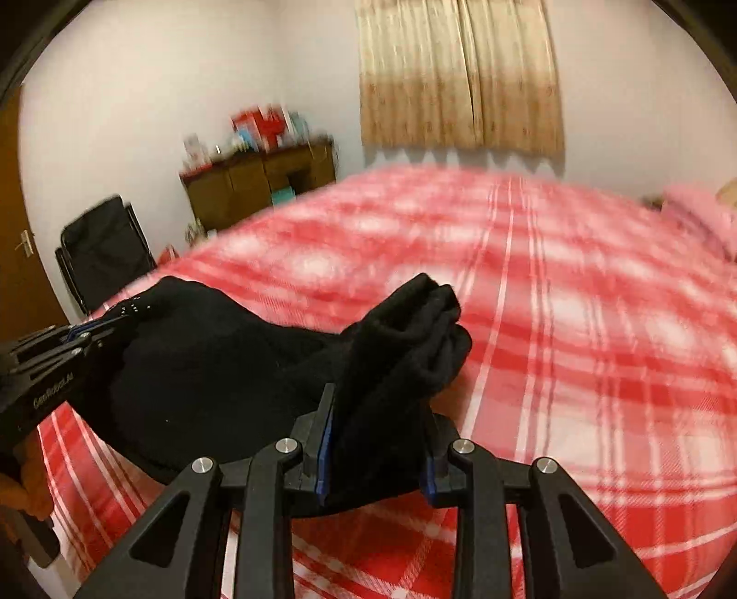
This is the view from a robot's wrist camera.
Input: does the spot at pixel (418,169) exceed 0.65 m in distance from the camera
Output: Yes.
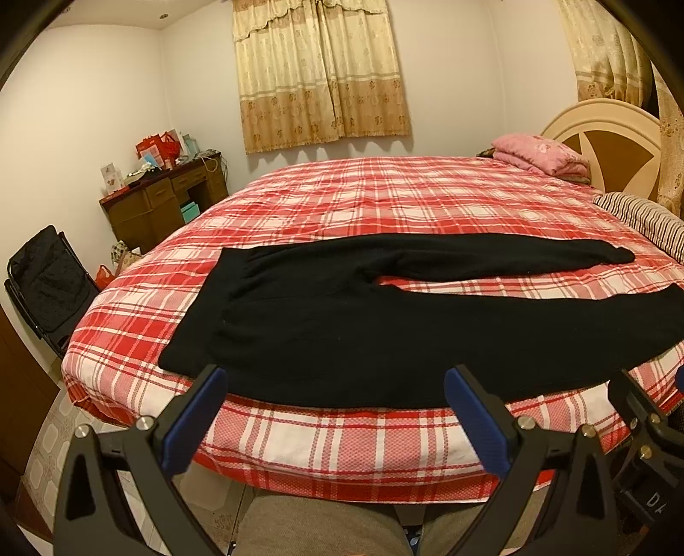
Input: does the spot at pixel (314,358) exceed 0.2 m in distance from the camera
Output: Yes.
